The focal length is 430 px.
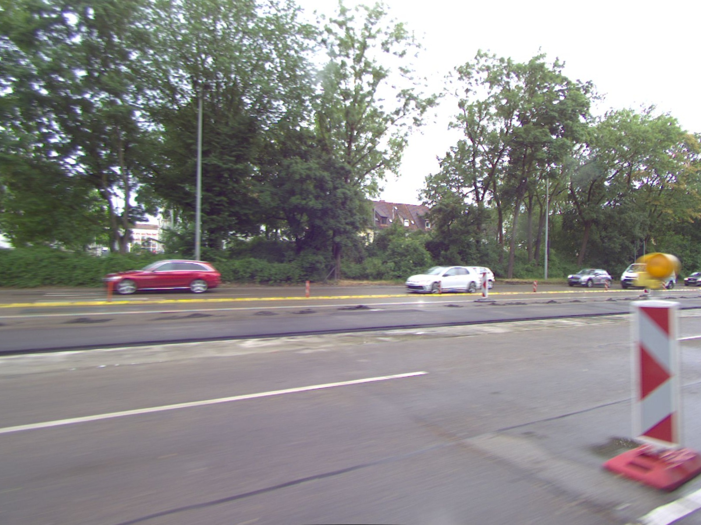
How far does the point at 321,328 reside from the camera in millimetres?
9747

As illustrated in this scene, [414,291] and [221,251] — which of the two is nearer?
[414,291]

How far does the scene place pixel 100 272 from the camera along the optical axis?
20.1 metres

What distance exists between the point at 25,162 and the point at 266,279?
39.2ft

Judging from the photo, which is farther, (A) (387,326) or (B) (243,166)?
(B) (243,166)

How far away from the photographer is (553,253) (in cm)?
4331

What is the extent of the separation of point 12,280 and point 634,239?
154ft

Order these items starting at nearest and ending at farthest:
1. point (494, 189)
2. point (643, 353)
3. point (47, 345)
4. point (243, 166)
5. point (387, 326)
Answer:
point (643, 353)
point (47, 345)
point (387, 326)
point (243, 166)
point (494, 189)

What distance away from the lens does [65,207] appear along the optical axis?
20.7 metres

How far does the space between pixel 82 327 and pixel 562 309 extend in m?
14.2

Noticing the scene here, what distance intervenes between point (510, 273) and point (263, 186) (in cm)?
2255

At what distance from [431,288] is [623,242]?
28637mm

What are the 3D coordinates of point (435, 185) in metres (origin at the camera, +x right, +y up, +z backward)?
(7.77, 6.78, -39.33)

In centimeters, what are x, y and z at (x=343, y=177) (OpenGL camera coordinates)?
(-44, 526, -2793)

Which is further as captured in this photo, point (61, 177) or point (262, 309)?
point (61, 177)

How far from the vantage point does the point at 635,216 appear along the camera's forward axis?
1550 inches

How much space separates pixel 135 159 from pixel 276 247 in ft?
34.2

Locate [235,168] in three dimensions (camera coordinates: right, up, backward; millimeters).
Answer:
(-6311, 4955, -23807)

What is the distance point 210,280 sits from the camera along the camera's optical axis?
1968cm

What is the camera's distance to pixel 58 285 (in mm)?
19121

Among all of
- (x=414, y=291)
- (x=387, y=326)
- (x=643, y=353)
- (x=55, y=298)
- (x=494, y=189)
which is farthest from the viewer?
(x=494, y=189)

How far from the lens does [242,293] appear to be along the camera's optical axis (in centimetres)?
1809

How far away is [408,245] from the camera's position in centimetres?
3050
